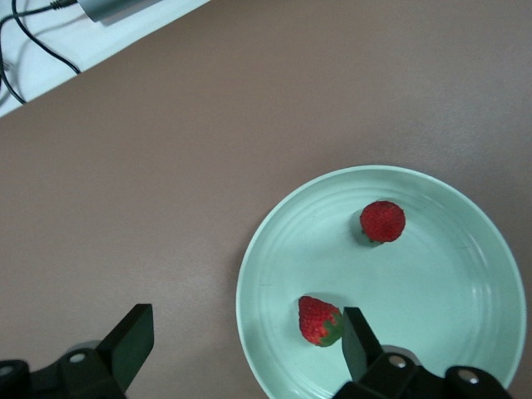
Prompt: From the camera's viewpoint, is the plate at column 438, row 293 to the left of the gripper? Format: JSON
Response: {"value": false}

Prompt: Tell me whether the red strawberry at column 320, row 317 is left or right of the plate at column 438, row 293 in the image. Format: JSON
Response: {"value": "left"}

